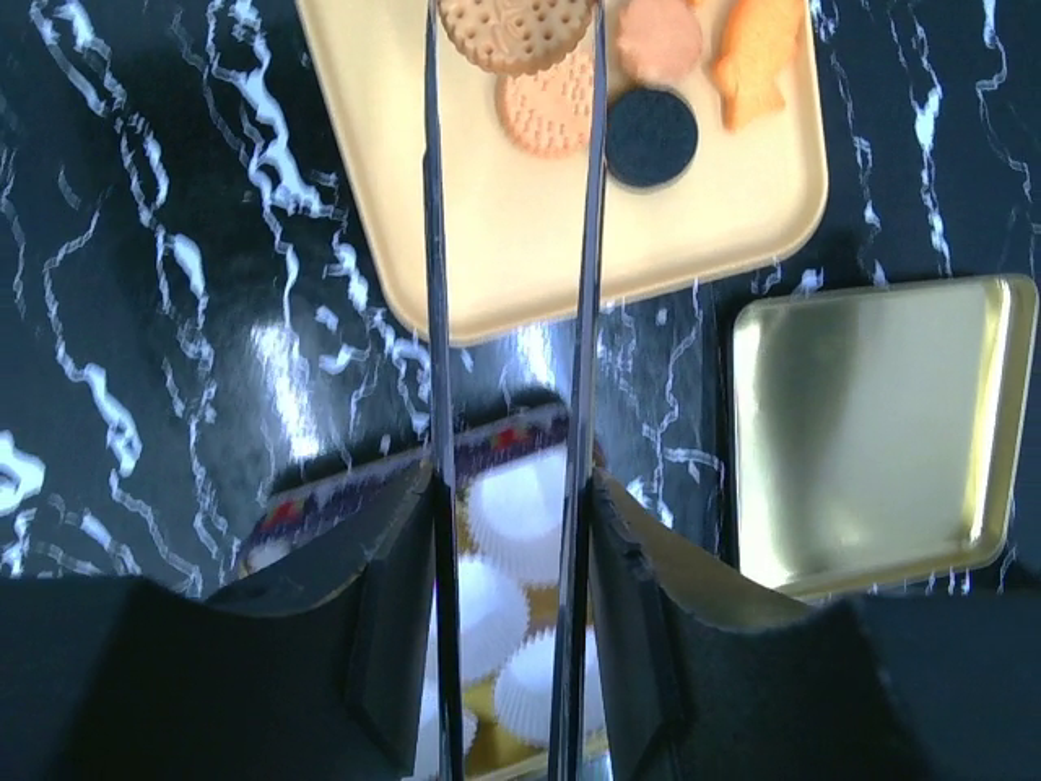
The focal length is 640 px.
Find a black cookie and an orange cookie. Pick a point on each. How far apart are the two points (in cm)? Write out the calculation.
Black cookie: pixel (653, 126), depth ≈ 29.0 cm
Orange cookie: pixel (544, 106), depth ≈ 28.0 cm
Offset across the image ≈ 5.1 cm
Depth offset = 29.0 - 28.0 = 1.0 cm
Total distance = √(offset across the image² + depth offset²) = √(5.1² + 1.0²) = 5.2 cm
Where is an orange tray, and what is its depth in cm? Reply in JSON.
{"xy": [745, 204], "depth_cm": 31.7}
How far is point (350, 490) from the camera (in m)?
0.30
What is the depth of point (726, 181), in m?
0.31
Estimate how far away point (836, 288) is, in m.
0.34
